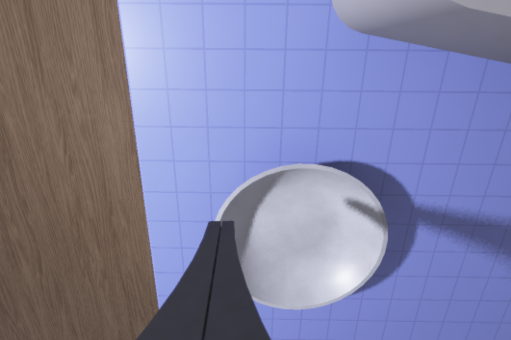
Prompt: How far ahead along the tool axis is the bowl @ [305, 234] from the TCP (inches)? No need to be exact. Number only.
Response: 3

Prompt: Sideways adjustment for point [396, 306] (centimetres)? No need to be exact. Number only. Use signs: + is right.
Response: +15

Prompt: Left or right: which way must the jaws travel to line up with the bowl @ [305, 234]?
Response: right

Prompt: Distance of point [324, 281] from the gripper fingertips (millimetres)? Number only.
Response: 130

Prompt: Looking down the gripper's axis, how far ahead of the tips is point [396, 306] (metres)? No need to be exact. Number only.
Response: 0.07

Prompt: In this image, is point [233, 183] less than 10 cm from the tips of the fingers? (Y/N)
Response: Y.

